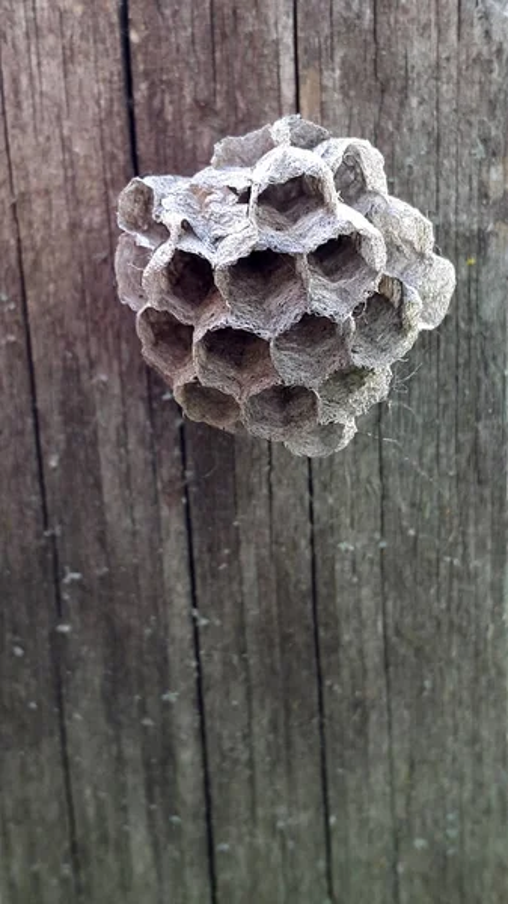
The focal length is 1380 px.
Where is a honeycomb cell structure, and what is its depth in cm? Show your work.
Location: (279, 282)
Edges: (131, 180), (391, 363)
Apparent size = sqrt((391 - 131)**2 + (363 - 180)**2) = 318 px
True size ~ 2.3 cm
Depth = focal length * true size / apparent size = 1380 * 2.3 / 318 = 10.0 cm
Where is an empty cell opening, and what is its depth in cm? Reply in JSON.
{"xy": [266, 291], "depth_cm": 9.9}
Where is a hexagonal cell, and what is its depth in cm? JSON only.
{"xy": [293, 199], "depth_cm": 9.7}
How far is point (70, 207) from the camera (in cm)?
11.2
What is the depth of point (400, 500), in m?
0.118
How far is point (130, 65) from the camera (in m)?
0.109
